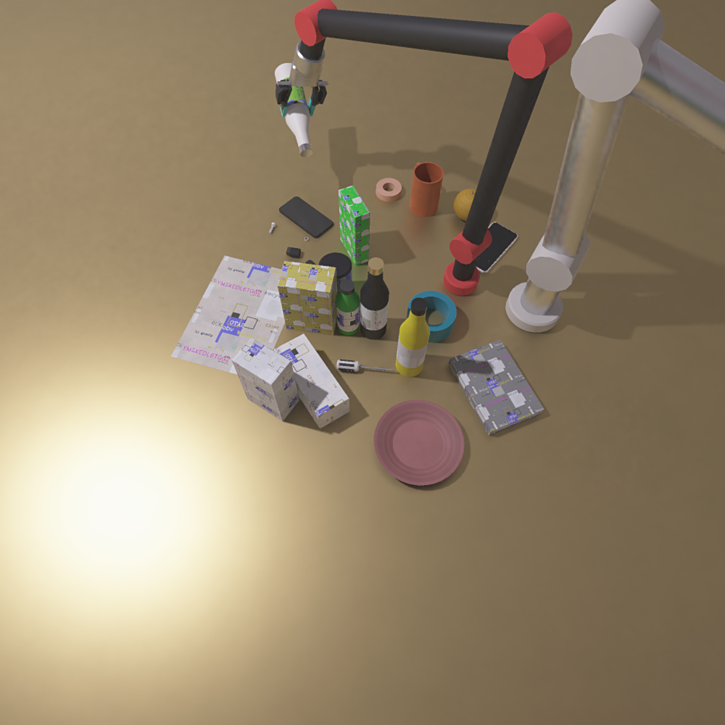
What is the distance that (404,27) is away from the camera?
0.935 meters

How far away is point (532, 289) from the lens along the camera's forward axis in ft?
3.888

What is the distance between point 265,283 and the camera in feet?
4.330

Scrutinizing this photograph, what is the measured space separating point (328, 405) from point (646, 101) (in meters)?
0.725

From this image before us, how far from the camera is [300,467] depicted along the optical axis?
3.613 feet

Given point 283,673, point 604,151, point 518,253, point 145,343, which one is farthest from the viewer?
point 518,253

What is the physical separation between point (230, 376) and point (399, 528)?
18.85 inches

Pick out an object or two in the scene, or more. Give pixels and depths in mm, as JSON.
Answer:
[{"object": "box", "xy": [315, 382], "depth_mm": 1121}]

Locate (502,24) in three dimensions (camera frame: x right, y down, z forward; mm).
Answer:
(209, -504, 826)

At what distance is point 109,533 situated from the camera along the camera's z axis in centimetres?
103.8

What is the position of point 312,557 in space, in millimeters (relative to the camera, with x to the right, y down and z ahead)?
(-93, 358, 1019)

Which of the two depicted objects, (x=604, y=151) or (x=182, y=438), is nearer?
(x=604, y=151)

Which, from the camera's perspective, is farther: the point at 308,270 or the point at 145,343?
the point at 145,343

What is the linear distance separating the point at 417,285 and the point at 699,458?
2.289ft

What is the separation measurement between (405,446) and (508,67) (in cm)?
130.3

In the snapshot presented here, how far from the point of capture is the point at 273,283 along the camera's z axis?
132.0 cm

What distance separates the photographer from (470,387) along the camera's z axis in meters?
1.163

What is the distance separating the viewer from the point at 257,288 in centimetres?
131.3
